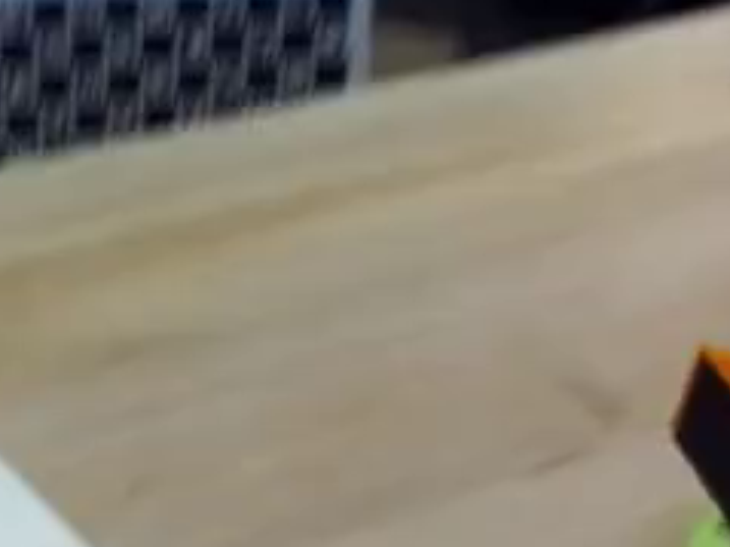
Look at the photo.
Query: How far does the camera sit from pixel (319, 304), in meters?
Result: 0.556 m
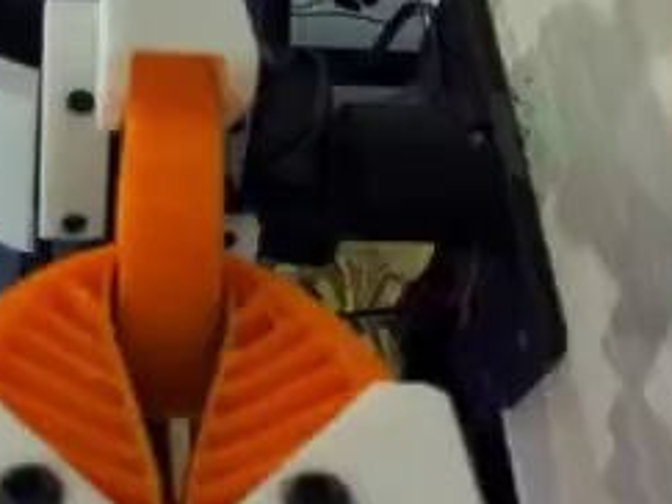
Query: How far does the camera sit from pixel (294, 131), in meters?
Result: 0.340 m
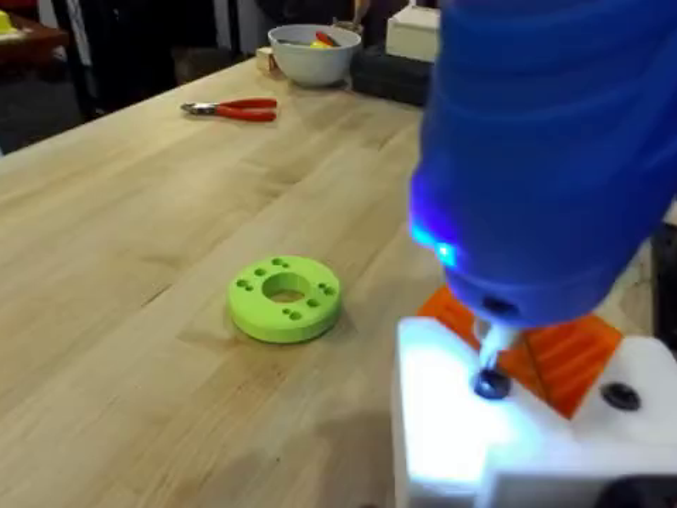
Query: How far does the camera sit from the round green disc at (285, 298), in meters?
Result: 0.419 m
